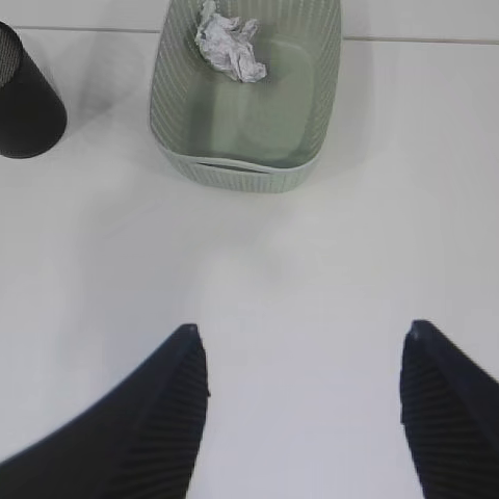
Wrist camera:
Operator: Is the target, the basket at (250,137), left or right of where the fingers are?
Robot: left
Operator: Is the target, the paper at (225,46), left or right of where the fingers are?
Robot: left
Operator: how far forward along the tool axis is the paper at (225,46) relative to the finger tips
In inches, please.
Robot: about 16.5 in
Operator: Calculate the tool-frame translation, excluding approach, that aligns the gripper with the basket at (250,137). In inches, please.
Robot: 1.8 in to the left; 2.2 in down
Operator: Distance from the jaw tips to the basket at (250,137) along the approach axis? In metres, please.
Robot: about 0.414 m
